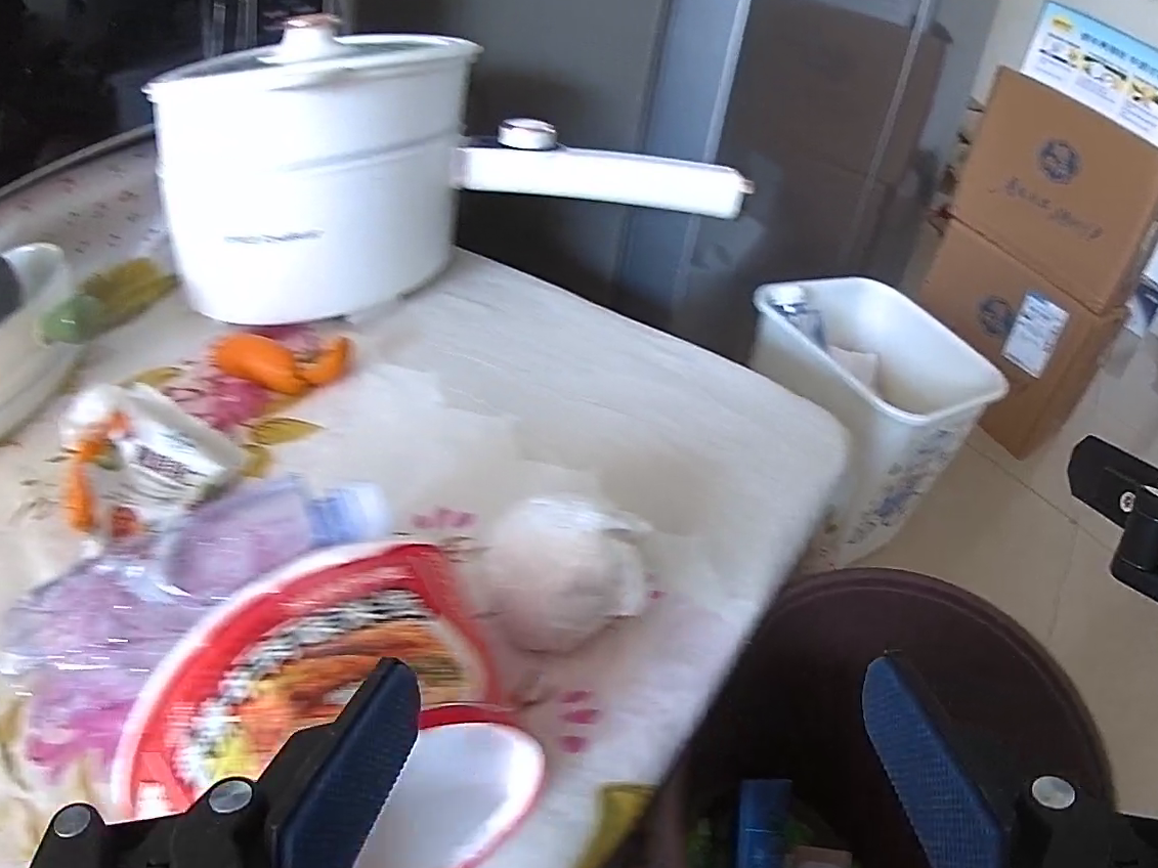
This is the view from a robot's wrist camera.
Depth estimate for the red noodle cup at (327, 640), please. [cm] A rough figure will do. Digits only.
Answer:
15
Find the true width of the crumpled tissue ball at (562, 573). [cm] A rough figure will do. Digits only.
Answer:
6
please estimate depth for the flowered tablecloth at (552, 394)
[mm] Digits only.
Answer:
363
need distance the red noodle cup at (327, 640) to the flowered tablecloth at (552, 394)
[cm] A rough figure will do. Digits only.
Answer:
24
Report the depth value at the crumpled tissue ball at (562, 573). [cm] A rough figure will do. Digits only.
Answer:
23
